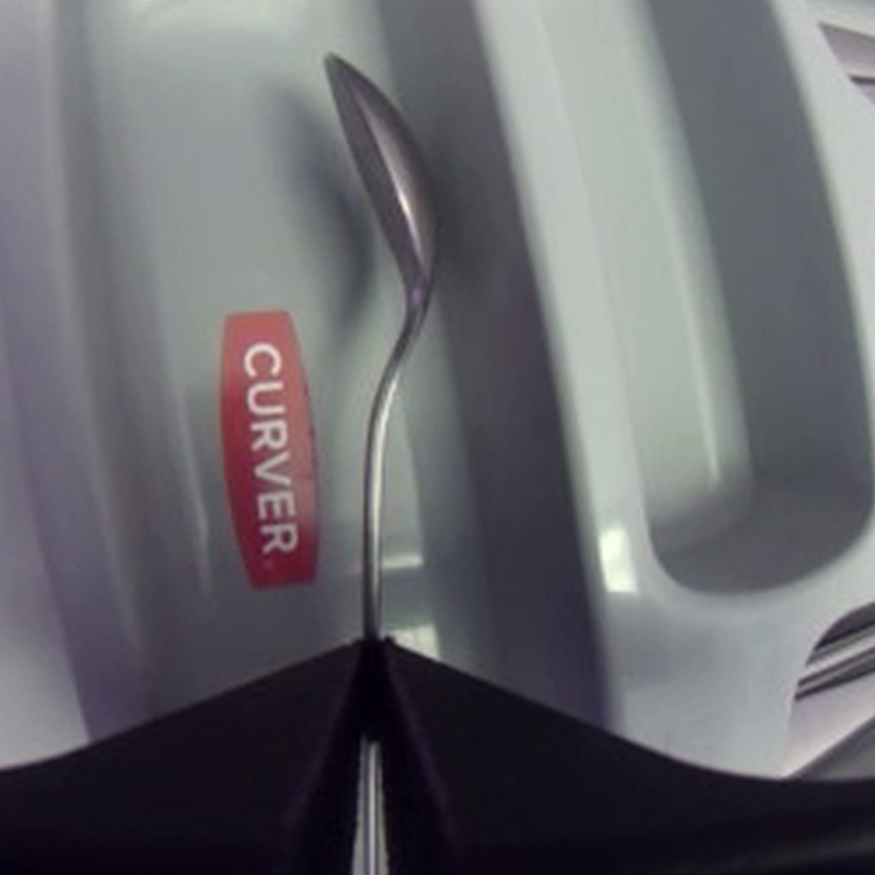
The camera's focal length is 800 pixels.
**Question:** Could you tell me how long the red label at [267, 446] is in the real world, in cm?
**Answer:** around 4.4 cm

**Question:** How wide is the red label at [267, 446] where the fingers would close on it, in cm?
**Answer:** around 1.5 cm

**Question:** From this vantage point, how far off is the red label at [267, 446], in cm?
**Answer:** around 12.6 cm

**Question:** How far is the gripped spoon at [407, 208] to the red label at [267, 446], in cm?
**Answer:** around 4.3 cm

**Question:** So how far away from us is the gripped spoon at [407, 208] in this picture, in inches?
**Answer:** around 4.3 in

